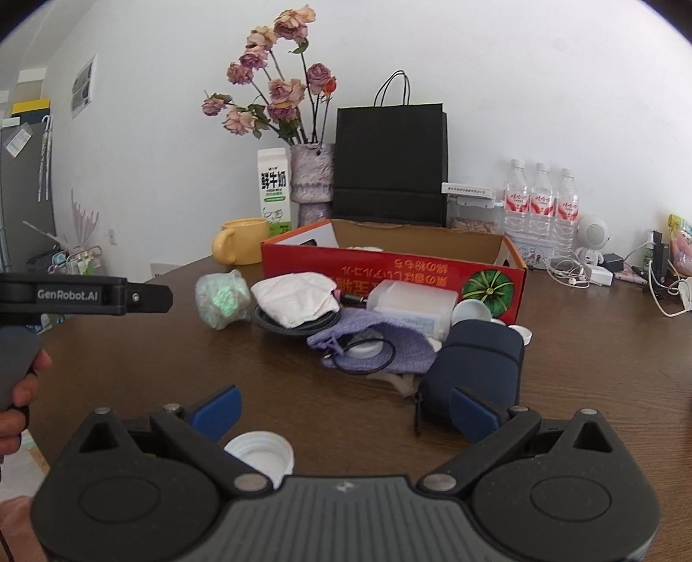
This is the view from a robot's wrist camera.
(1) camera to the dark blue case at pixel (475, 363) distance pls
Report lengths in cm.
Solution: 22.3 cm
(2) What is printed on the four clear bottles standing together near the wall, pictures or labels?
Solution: There are three clear bottles standing there, not four, and they have red and white labels.
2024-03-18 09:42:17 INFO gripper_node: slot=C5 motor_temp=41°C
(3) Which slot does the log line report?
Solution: Slot C5
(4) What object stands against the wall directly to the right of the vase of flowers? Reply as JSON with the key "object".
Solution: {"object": "black paper bag"}
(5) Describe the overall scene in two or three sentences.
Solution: A brown table against a white wall holds a cluttered mix of items, including an open cardboard box, cloths, a mug, bottles and a vase of flowers. A gripper reaches in from the bottom of the view, and part of another device held in a hand shows at the left edge.
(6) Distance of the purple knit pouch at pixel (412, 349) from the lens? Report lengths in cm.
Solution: 26.7 cm
